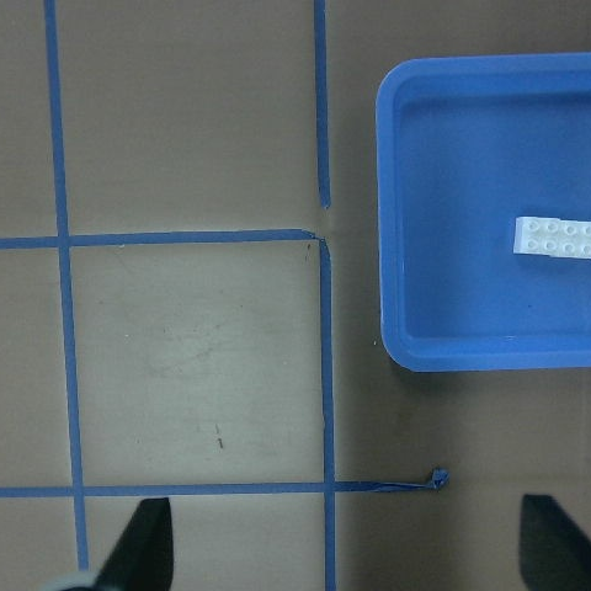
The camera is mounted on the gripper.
the small white square plastic brick from gripper fingertips: 40.9 centimeters
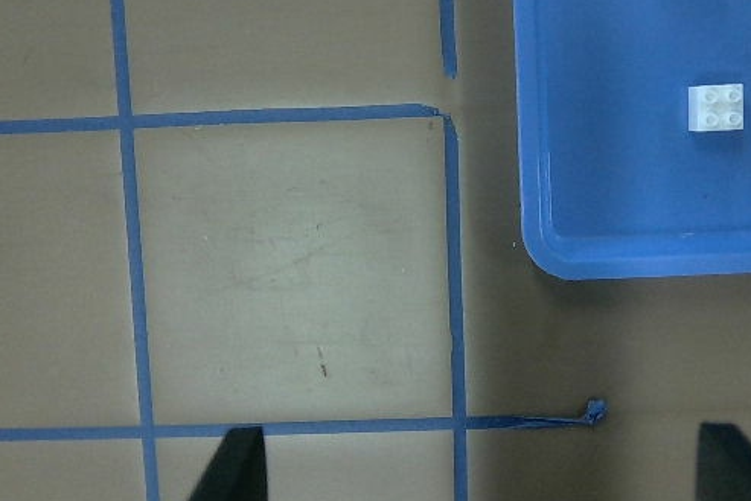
the small white square plastic brick at (716, 107) from gripper fingertips: 39.9 centimeters
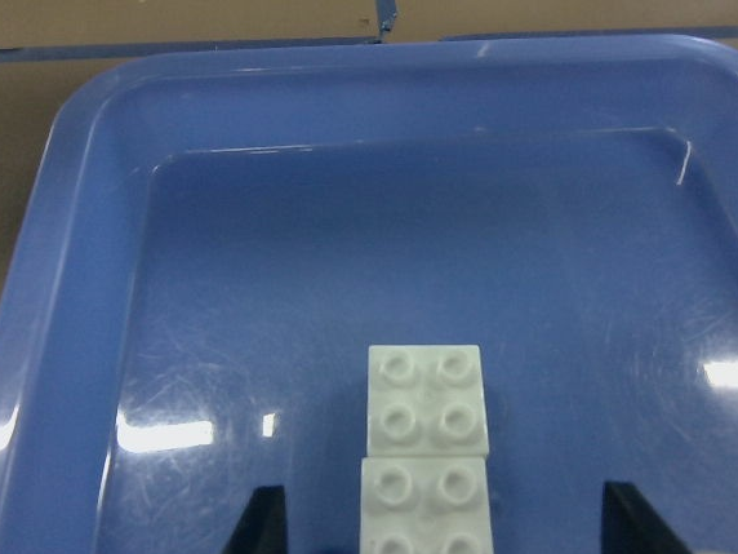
the small white square plastic brick at (425, 508) from gripper fingertips: 1.3 centimeters
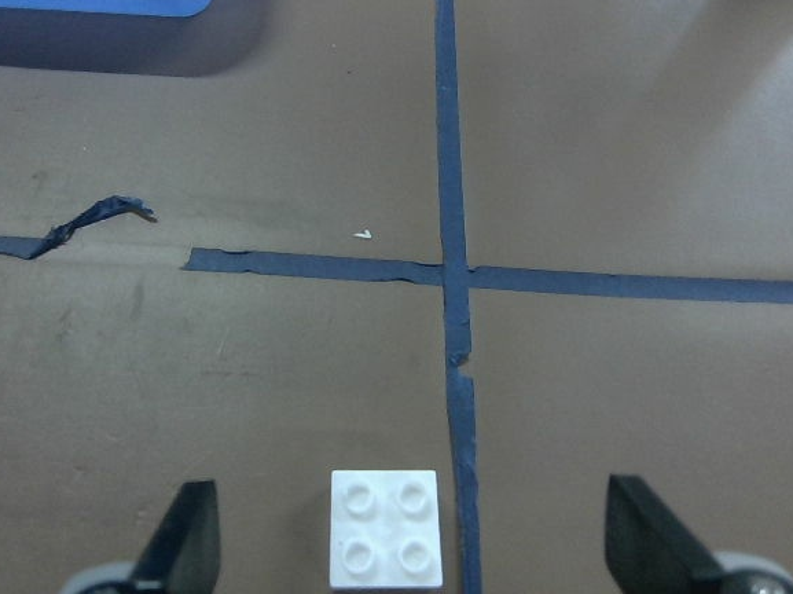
the small white square plastic brick from gripper fingertips: 3.0 centimeters
